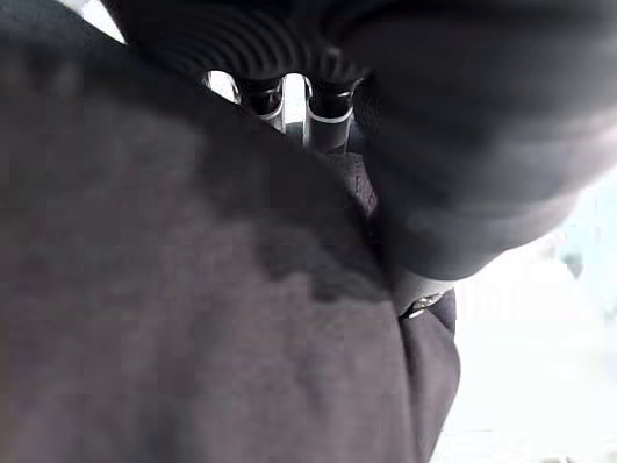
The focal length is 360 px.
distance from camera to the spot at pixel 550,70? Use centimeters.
about 5.6 centimeters

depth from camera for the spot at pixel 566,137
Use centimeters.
about 6.3 centimeters

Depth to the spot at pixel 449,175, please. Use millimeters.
about 74 millimeters

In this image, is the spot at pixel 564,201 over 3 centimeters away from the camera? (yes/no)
yes

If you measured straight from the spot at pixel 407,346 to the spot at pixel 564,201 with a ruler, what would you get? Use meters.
about 0.065 meters

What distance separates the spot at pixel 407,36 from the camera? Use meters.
about 0.061 meters

